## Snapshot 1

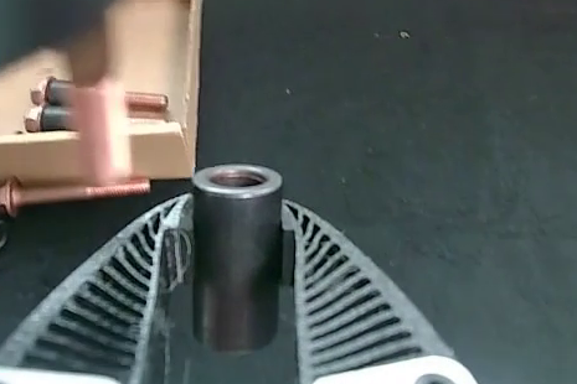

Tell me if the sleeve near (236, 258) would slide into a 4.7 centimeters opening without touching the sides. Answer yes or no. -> yes
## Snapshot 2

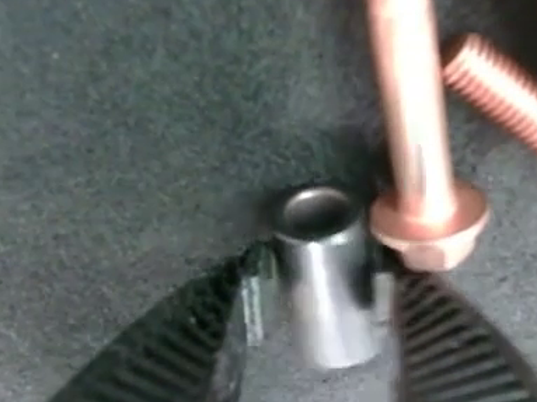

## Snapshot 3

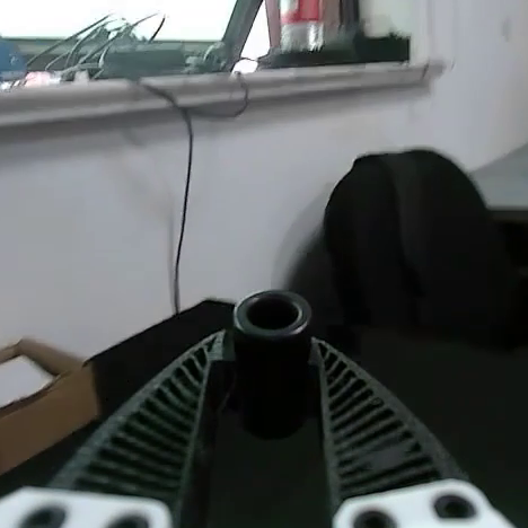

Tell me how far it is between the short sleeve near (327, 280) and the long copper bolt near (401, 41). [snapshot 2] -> About 4.7 centimeters.
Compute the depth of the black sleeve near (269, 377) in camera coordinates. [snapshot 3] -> It's about 12.1 centimeters away.
